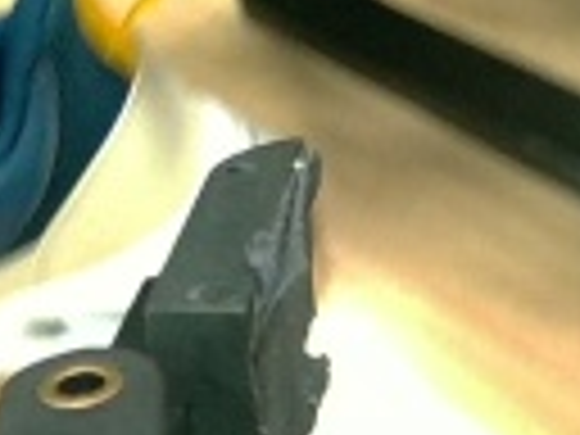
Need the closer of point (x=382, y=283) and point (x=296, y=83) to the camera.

Point (x=382, y=283).

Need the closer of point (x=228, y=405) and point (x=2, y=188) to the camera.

Point (x=228, y=405).

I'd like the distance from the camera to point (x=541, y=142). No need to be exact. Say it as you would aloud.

Twenty-eight centimetres.

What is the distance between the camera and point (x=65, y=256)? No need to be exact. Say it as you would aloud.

Twenty-four centimetres.

